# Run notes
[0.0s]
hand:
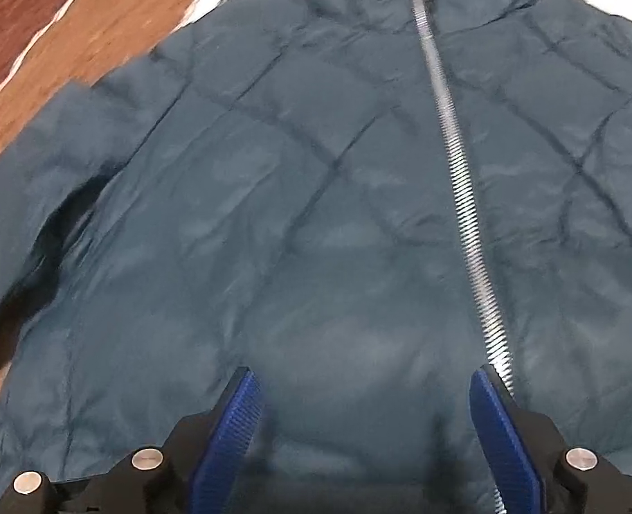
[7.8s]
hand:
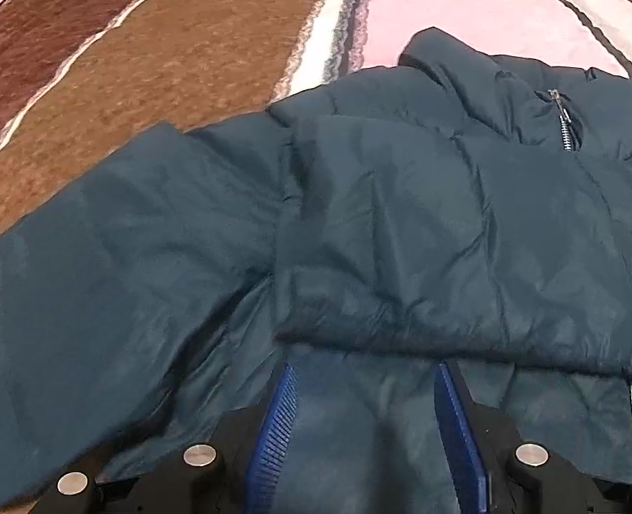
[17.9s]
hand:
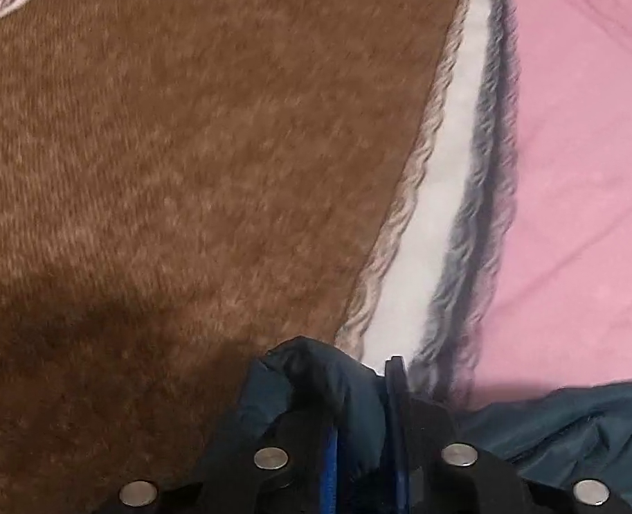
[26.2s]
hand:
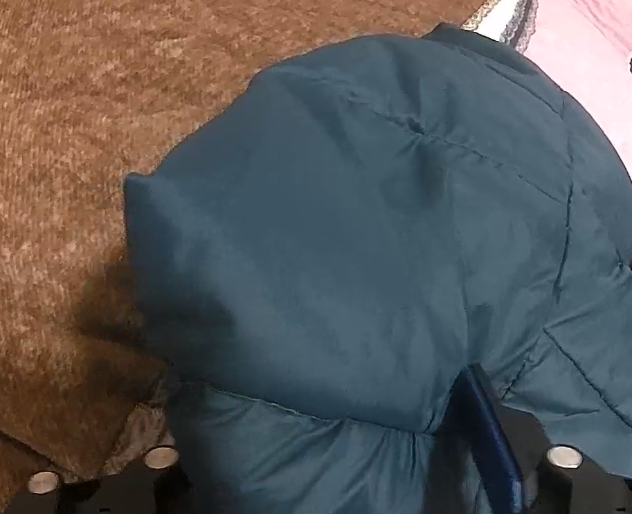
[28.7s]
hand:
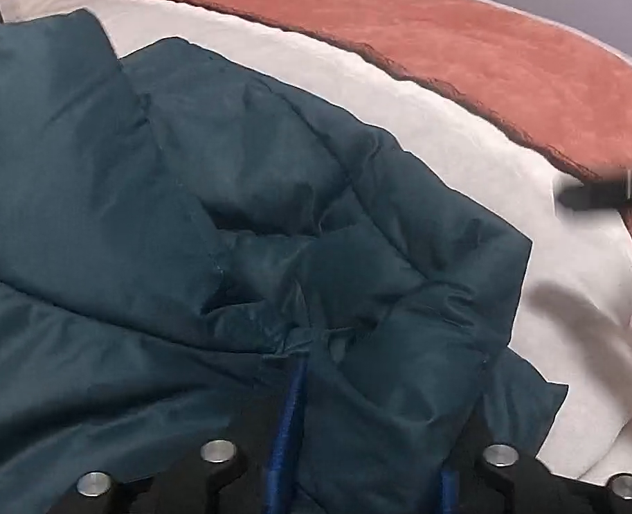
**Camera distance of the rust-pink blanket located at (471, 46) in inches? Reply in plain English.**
That's 16.7 in.

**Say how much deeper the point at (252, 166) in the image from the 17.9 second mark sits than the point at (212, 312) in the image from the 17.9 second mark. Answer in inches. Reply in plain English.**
That's about 1.2 in.

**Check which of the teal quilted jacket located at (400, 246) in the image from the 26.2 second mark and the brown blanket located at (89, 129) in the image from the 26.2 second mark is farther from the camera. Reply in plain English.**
I'd go with the brown blanket.

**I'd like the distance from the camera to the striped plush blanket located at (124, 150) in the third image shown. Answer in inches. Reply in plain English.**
The camera is 6.7 in from the striped plush blanket located at (124, 150) in the third image shown.

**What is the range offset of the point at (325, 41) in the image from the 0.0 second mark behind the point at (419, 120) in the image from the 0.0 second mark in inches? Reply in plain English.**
1.7 in.

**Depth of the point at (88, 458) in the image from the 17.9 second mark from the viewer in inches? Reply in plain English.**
Roughly 4.7 in.

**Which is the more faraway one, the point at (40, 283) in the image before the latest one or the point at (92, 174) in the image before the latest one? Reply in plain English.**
The point at (92, 174) in the image before the latest one, it's more distant.

